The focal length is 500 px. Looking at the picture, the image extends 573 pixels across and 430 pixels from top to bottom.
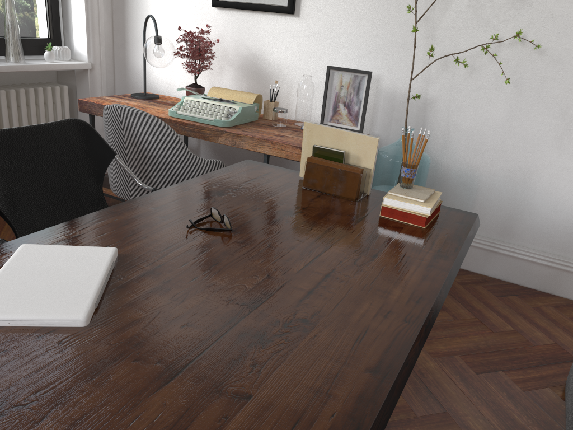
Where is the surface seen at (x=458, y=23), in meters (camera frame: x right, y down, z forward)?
(0.96, -1.13, 2.78)

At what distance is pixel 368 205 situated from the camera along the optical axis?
179 cm

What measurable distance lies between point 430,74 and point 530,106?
1.90 feet

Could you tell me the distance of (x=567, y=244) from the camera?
286 centimetres

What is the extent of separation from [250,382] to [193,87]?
9.36 feet

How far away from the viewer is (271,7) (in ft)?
10.6

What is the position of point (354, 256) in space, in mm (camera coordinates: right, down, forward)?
(189, 86, 1377)

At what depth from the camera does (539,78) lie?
268cm

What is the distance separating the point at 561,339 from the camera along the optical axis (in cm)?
250

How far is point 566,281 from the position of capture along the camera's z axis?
290cm

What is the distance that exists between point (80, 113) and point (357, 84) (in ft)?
7.67

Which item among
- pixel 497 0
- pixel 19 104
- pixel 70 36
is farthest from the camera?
pixel 70 36

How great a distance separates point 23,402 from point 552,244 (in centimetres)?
290

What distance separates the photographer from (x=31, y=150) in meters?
1.93

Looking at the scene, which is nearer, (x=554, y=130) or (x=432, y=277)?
(x=432, y=277)

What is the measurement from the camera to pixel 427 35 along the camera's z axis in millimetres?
2875

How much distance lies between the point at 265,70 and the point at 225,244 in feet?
7.67

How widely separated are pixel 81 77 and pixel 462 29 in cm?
282

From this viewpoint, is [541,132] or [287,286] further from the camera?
[541,132]

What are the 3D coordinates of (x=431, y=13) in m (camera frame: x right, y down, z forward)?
(0.83, -1.21, 2.83)

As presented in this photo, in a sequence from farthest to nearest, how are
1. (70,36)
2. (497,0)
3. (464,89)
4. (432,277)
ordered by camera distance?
(70,36) → (464,89) → (497,0) → (432,277)

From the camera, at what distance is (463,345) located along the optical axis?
2.35 m

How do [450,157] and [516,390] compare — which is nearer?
[516,390]
